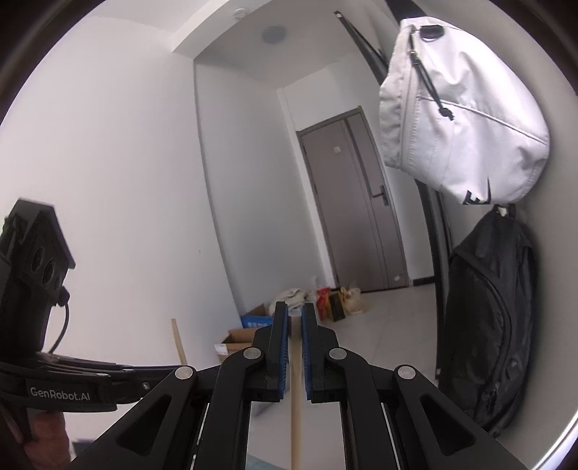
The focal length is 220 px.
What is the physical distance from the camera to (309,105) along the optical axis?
89.79 inches

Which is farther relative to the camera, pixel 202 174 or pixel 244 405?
pixel 202 174

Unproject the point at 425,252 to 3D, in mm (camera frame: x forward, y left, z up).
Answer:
(1999, -1316, -23)

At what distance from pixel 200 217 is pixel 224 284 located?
1.394 feet

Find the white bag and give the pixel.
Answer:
(470, 119)

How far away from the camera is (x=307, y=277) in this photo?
2194 millimetres

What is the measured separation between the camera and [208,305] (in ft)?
3.765

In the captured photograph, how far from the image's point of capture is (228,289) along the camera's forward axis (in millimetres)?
1295

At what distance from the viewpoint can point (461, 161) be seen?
0.605 feet

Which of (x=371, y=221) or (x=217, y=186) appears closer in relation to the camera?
(x=217, y=186)

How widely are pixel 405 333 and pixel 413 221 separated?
1195 mm

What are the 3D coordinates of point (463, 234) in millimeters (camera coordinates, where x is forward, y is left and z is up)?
(717, -680, 63)

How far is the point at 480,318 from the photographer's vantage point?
0.675ft

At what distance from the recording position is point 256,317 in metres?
1.286

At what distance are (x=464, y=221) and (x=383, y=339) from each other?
946mm

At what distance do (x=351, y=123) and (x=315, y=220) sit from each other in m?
1.195

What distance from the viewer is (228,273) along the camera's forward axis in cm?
135.4

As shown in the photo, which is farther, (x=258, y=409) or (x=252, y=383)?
(x=258, y=409)
